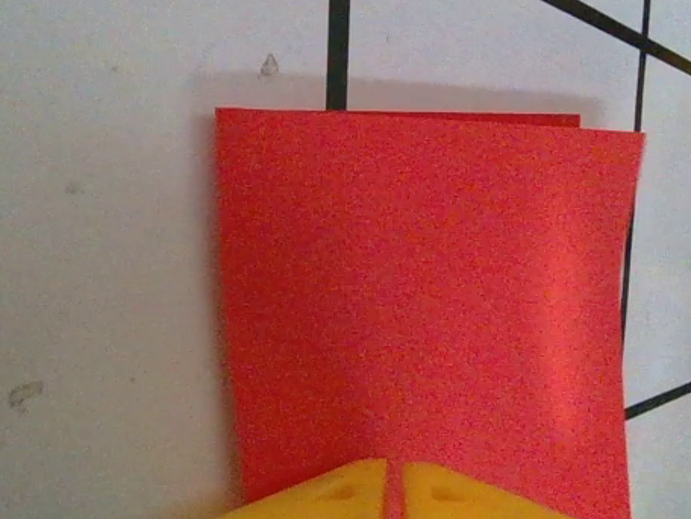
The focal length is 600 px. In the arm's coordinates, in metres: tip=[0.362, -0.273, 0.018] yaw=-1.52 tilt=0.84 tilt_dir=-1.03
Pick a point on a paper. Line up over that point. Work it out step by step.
Paper: pixel (425, 330)
Spot straight below the gripper: (355, 471)
Offset right in the picture: about 0.010 m
Offset up in the picture: about 0.024 m
Picture right, in the arm's axes = (cos(yaw), sin(yaw)) = (cos(-1.52), sin(-1.52)) = (0.051, -0.999)
Picture up, in the arm's axes = (-sin(yaw), cos(yaw)) = (0.999, 0.051)
Move = offset right * picture right + offset up * picture up = 0.010 * (0.051, -0.999) + 0.024 * (0.999, 0.051) = (0.024, -0.009) m
Goal = tip + move = (0.362, -0.273) + (0.024, -0.009) = (0.386, -0.282) m
Distance to move = sqrt(0.024^2 + (-0.009)^2) = 0.026 m
Lined up to begin with (within 0.02 m)? 0.026 >= 0.02, so no
